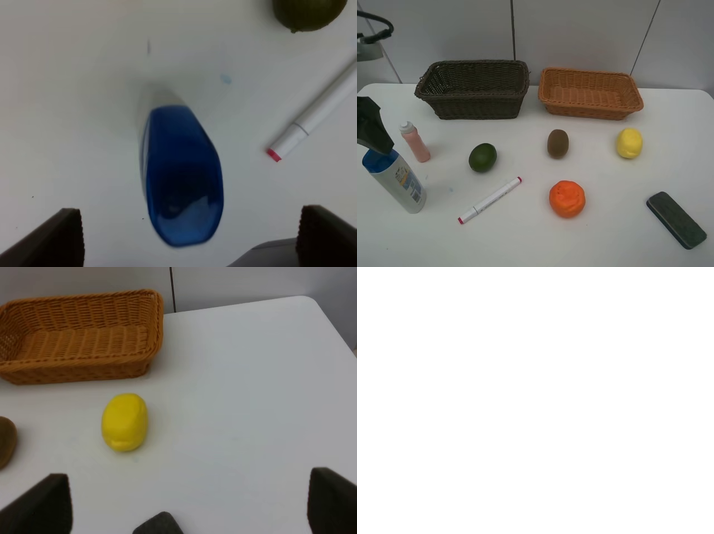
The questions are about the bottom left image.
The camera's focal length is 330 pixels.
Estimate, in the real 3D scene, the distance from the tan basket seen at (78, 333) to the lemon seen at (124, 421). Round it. 0.31 m
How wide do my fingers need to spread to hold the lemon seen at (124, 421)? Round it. 0.06 m
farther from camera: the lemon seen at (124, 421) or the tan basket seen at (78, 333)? The tan basket
